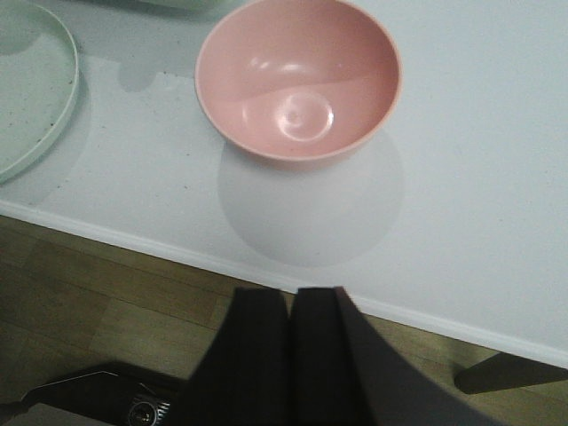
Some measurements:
Question: Which is nearer to us in this shot, the point at x=160, y=296 or the point at x=124, y=155?
Answer: the point at x=124, y=155

Question: Can you tell me whether the wooden floor at pixel x=107, y=311 or the point at x=376, y=363 is closer to the camera?
Answer: the point at x=376, y=363

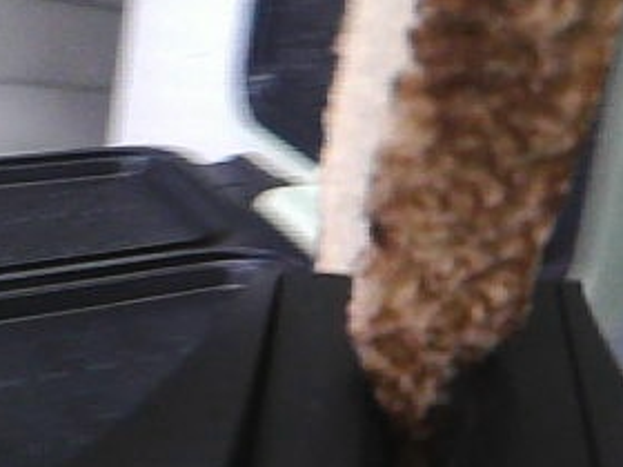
Question: Which is nearer to us in this shot, the point at x=119, y=203 or the point at x=268, y=399?
Answer: the point at x=268, y=399

Question: Can you tell me whether the brown crust at pixel x=541, y=1 or the point at x=165, y=50 is closer to the camera?
Answer: the brown crust at pixel x=541, y=1

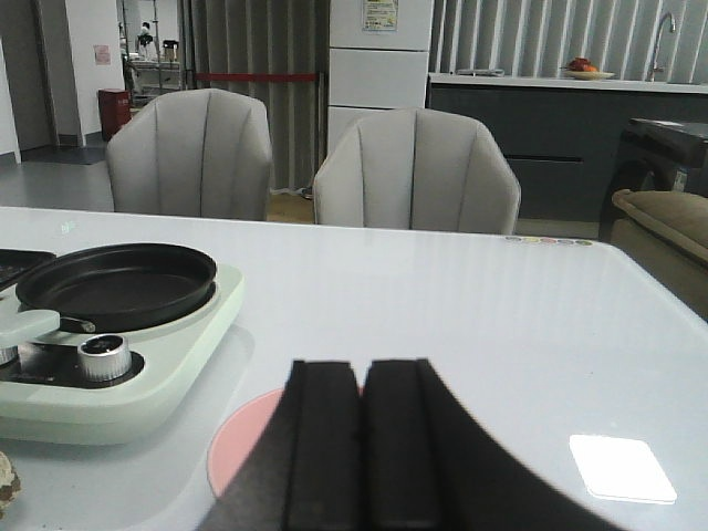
Question: Which is nearer to us in this shot, the point at x=513, y=516 or the point at x=124, y=270?
Answer: the point at x=513, y=516

Question: Can you tell me whether the point at x=412, y=116 or the point at x=146, y=491 is closer to the camera?
Answer: the point at x=146, y=491

